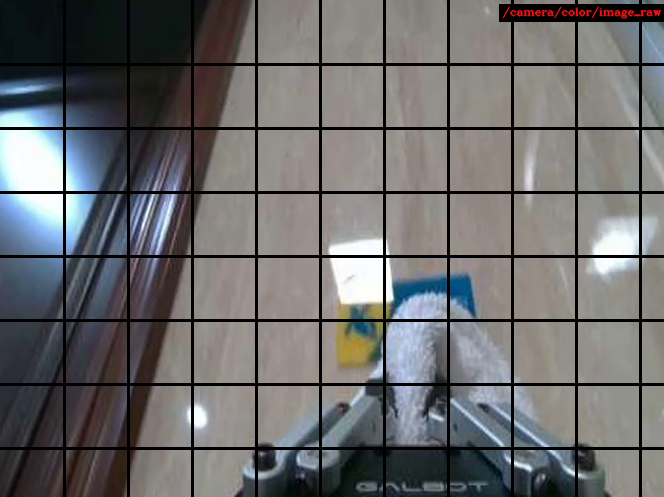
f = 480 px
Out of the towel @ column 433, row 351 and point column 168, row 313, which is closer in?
the towel @ column 433, row 351
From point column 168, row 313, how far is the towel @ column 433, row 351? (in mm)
about 309 millimeters
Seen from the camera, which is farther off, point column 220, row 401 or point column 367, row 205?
point column 367, row 205
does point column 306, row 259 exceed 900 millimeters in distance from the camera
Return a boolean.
false
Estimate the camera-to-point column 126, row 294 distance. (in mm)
about 458 millimeters
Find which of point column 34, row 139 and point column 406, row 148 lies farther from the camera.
point column 34, row 139
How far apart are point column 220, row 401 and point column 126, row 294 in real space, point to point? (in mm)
about 127 millimeters
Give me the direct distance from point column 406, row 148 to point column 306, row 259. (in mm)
about 152 millimeters
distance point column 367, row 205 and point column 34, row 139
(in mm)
about 667 millimeters
